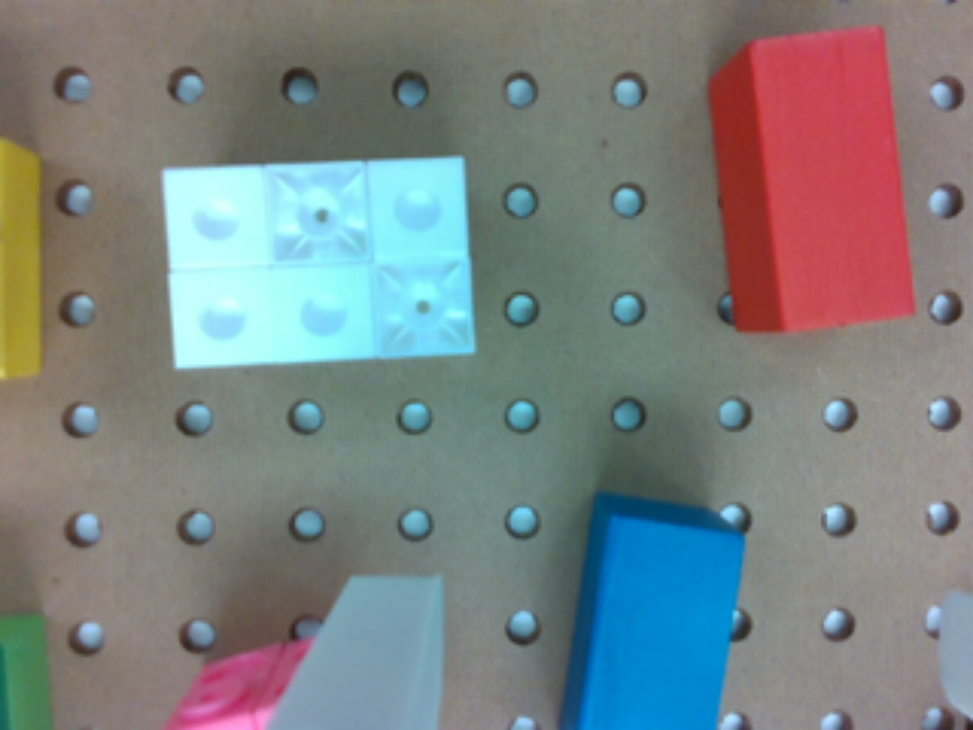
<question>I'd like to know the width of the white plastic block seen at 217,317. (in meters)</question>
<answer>0.018 m</answer>
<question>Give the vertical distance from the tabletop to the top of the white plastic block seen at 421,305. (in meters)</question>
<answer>0.037 m</answer>
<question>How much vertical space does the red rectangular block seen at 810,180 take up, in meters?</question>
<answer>0.030 m</answer>
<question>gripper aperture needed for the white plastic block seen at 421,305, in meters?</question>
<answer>0.019 m</answer>
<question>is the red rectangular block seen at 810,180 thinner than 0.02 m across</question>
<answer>No</answer>
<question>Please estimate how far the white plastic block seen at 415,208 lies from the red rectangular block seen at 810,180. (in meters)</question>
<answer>0.081 m</answer>
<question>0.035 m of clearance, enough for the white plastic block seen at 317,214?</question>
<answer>Yes</answer>
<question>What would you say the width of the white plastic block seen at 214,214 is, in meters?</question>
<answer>0.017 m</answer>
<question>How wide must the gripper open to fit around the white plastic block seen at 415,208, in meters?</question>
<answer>0.018 m</answer>
